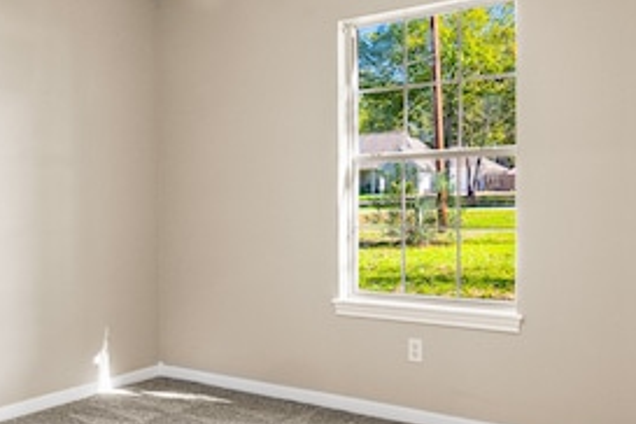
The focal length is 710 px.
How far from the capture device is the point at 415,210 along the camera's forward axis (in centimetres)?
415

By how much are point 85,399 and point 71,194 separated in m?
1.26

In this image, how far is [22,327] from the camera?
12.7 ft

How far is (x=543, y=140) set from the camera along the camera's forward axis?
3703 mm

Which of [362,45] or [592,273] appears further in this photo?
[362,45]

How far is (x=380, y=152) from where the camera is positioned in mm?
4242

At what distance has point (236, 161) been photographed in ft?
14.9

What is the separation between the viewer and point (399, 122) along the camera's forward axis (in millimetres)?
4189

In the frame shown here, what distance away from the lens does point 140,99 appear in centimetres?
473

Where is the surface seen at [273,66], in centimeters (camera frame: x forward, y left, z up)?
(441, 29, 91)

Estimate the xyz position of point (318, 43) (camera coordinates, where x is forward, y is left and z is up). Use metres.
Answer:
(4.27, 0.02, 1.01)

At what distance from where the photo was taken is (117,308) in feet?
14.9

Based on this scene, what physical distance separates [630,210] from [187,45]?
282cm

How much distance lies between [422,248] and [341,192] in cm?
56

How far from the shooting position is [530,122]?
12.3ft

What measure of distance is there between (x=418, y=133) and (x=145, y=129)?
1.85m

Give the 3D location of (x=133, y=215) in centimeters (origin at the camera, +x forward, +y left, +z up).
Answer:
(468, 126, -2)

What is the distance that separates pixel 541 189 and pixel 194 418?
2178 millimetres

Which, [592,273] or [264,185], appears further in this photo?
[264,185]

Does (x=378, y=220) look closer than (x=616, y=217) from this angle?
No

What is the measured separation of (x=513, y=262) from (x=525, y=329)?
356mm
